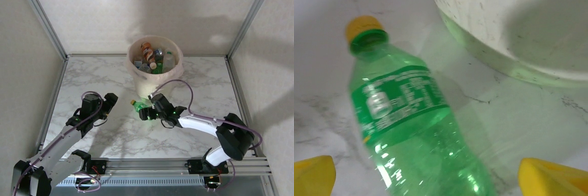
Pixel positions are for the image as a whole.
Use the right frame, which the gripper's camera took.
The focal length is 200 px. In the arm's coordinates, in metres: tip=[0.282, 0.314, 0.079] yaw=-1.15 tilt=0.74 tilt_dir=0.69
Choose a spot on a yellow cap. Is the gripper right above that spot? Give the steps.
Yellow cap: at (366, 28)
Going straight down, the gripper lands at: (435, 163)
Gap right in the picture ≈ -0.049 m
Gap up in the picture ≈ 0.091 m
Picture right, in the arm's axes = (cos(yaw), sin(yaw)) = (cos(-1.15), sin(-1.15)) = (0.408, -0.913)
Picture up, in the arm's axes = (-sin(yaw), cos(yaw)) = (0.913, 0.408)
Move = gap right × picture right + gap up × picture up = -0.049 × (0.408, -0.913) + 0.091 × (0.913, 0.408) = (0.063, 0.082) m
New position = tip + move = (0.282, 0.314) + (0.063, 0.082) = (0.345, 0.396) m
Length of the move = √(0.063² + 0.082²) = 0.103 m
Lined up (within 0.02 m)? 0.103 ≥ 0.02, so no
